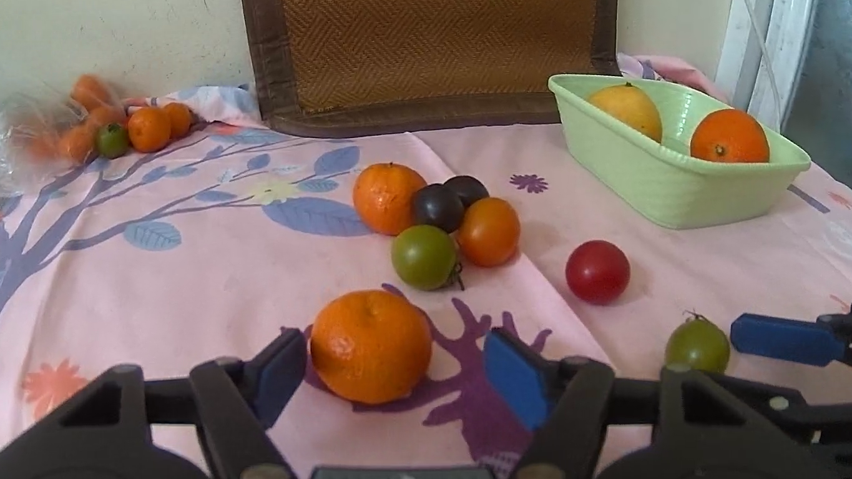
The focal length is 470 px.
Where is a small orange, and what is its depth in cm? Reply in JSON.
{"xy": [372, 340], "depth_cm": 14.4}
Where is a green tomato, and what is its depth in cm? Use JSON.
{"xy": [424, 252], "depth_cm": 19.4}
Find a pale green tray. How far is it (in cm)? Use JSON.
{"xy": [677, 190], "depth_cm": 22.7}
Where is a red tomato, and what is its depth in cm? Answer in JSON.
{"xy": [597, 269], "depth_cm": 18.5}
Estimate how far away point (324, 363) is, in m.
0.15
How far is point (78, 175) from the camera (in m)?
0.29
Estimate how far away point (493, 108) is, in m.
0.40
